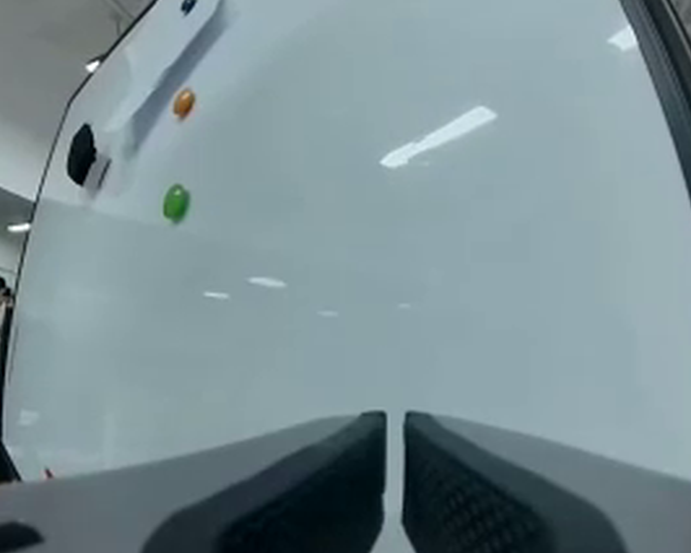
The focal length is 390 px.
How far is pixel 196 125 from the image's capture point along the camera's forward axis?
0.338 meters

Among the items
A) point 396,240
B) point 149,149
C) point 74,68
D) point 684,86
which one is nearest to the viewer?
point 684,86

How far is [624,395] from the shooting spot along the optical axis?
0.354ft

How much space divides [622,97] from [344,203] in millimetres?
138

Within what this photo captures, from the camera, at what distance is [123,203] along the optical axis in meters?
0.418

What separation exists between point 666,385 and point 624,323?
2.4cm

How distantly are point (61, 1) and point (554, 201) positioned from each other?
4.239 m

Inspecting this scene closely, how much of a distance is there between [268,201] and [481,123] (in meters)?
0.139

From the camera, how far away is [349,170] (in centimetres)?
20.3

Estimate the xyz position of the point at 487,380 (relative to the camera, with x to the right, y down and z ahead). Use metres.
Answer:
(0.052, 0.040, 0.139)

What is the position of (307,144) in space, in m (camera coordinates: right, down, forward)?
(-0.024, -0.080, 0.230)

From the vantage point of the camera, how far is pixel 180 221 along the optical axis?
315 millimetres

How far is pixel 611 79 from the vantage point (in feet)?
0.400

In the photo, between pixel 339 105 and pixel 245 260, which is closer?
pixel 339 105

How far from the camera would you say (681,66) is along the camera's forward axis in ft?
0.337

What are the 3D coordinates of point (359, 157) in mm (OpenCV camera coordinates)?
(7, -63, 200)

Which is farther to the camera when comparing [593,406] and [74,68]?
[74,68]

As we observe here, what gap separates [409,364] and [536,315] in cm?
5.6

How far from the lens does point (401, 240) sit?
0.175 meters

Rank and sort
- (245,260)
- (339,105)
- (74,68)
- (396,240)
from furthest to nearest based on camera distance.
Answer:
(74,68) > (245,260) > (339,105) > (396,240)

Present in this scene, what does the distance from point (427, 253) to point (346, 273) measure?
0.044 meters

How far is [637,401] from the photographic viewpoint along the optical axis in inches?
4.13

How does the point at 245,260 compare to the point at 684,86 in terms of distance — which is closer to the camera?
the point at 684,86
